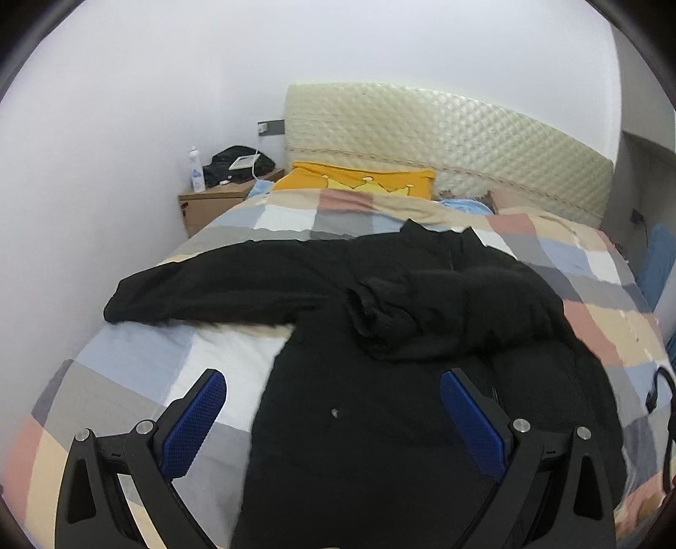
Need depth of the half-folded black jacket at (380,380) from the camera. Roughly 30.6 centimeters
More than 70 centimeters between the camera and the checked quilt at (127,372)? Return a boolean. False
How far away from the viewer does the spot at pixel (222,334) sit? Roughly 40.7 centimeters
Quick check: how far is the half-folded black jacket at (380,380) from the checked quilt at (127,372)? Roughly 41.3 centimeters
